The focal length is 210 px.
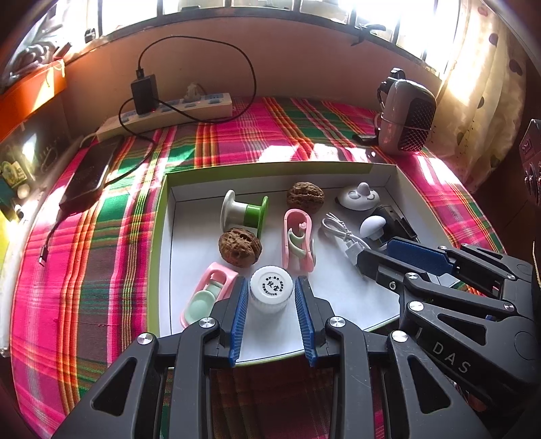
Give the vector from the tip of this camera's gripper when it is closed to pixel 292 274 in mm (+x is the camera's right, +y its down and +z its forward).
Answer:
(17, -2, 19)

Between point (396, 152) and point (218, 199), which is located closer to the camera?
point (218, 199)

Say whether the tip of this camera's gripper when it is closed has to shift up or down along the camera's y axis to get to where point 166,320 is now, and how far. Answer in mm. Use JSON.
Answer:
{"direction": "down", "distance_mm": 24}

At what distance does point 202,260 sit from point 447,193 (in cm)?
37.6

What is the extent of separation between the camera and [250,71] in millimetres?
345

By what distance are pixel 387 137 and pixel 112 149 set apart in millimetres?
416

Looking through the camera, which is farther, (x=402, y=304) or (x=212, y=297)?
(x=212, y=297)

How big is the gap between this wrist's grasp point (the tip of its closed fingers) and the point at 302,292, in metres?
0.033

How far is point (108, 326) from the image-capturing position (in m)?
0.108

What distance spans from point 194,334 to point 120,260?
0.123 m

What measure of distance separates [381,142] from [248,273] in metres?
0.288

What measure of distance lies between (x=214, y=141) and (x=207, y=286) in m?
0.203

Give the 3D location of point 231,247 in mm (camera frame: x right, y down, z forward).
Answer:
(-25, 12, 133)

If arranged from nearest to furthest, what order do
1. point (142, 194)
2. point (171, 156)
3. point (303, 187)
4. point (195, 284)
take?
point (195, 284)
point (303, 187)
point (142, 194)
point (171, 156)

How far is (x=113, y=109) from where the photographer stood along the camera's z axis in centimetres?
30.4

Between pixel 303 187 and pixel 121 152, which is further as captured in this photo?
pixel 121 152

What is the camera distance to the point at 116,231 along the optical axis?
15.8 centimetres

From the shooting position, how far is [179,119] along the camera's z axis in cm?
28.4

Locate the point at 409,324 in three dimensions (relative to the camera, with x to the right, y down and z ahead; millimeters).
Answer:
(57, 39, 65)

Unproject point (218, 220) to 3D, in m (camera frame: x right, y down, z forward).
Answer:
(-0.044, -0.008, 0.173)

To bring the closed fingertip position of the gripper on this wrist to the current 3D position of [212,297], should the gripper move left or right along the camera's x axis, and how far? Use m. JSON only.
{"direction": "left", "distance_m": 0.033}

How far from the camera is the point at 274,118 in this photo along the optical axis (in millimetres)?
318

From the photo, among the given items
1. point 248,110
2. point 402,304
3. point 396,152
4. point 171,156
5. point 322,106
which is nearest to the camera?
point 402,304

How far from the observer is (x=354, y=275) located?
0.502 ft

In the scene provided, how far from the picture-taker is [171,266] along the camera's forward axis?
143mm

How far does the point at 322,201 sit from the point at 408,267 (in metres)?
0.091

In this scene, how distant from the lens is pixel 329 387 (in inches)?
4.04
